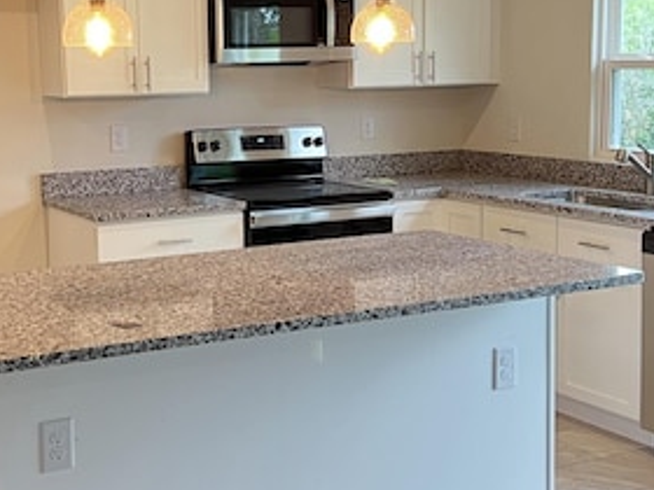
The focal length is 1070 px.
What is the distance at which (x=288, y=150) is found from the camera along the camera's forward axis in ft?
16.9

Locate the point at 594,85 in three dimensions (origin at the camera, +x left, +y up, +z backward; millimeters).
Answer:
(-1197, 726, -4946)

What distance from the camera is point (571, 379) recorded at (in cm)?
451

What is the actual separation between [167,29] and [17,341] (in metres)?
2.60

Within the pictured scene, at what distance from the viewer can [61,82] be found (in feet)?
14.2

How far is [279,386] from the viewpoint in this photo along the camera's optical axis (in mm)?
2749

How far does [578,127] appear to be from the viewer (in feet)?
16.6

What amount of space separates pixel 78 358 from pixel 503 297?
3.50 feet

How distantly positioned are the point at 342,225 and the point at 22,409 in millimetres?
2414

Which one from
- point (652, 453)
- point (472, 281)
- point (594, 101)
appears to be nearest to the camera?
point (472, 281)

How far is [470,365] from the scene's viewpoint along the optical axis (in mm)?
3063

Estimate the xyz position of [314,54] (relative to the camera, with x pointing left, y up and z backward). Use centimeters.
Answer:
(6, 85, -478)

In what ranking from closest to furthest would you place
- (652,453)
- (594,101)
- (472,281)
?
1. (472,281)
2. (652,453)
3. (594,101)

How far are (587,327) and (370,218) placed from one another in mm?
997

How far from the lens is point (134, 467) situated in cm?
256

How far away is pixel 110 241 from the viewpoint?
4.12 metres

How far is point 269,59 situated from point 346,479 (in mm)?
2302

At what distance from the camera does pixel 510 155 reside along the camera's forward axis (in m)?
5.46

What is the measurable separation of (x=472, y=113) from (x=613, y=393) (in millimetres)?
1896

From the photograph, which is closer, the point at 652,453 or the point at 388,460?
the point at 388,460

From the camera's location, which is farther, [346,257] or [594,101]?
[594,101]

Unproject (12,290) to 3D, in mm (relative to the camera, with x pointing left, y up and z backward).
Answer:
(801, -117, -2682)

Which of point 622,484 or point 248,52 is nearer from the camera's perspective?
point 622,484
